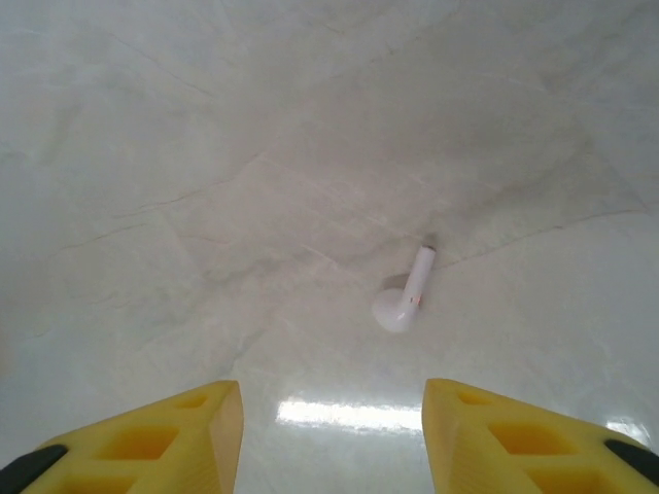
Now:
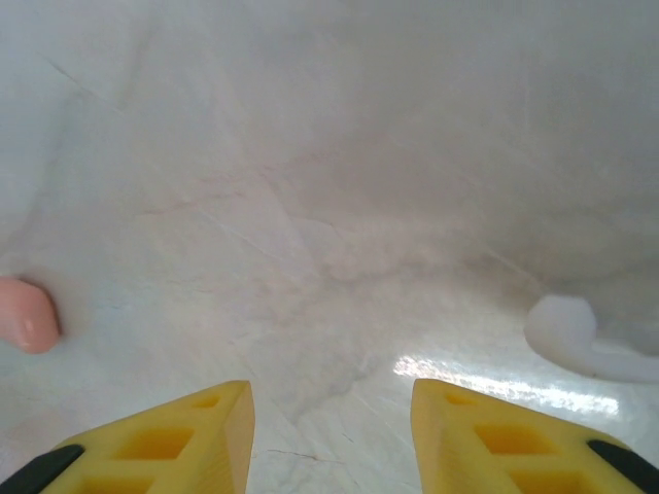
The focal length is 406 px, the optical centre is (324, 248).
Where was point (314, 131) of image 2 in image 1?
[192, 175]
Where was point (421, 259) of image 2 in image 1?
[267, 258]
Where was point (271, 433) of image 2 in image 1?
hidden
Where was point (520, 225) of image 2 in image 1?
[320, 227]
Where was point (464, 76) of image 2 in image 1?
[277, 137]
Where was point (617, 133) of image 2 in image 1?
[358, 167]
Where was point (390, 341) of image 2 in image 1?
[255, 322]
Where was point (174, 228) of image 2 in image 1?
[92, 257]
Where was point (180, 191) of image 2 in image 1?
[96, 227]
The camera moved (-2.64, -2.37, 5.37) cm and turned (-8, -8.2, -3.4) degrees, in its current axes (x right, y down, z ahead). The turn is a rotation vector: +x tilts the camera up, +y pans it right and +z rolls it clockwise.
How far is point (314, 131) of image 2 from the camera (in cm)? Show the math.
Match in image 1: (192, 175)
Lens distortion: small
Corrected for the turn = (192, 175) rotated by (8, 8.2, 3.4) degrees = (256, 112)
Disparity in x = 256 − 314 = -58 px
Pixels from centre = 256 − 324 = -68 px
Depth = (focal length × move right − pixels from centre × move ahead) / disparity = (406 × (-2.64) − (-68) × 5.37) / (-58) = (-1071.84 − (-365.16)) / (-58) = -706.68 / (-58) = 12.2 cm
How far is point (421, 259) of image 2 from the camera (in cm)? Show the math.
Match in image 1: (267, 258)
Lens distortion: small
Corrected for the turn = (267, 258) rotated by (8, 8.2, 3.4) degrees = (327, 200)
Disparity in x = 327 − 421 = -94 px
Pixels from centre = 327 − 324 = 3 px
Depth = (focal length × move right − pixels from centre × move ahead) / disparity = (406 × (-2.64) − 3 × 5.37) / (-94) = (-1071.84 − 16.11) / (-94) = -1087.95 / (-94) = 11.6 cm
